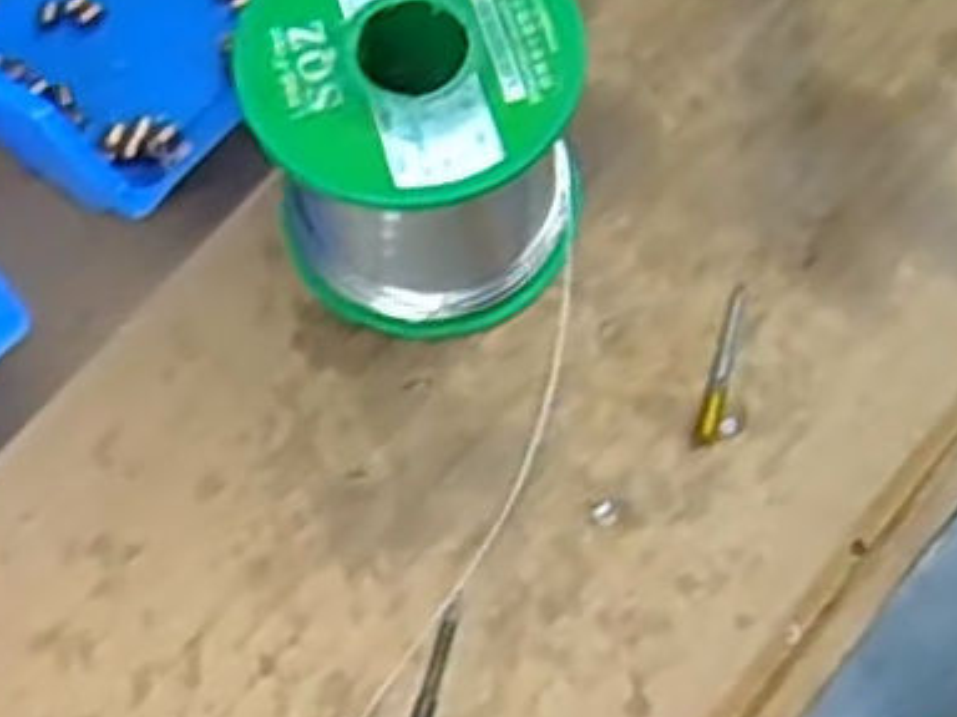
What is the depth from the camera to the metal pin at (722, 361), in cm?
35.2
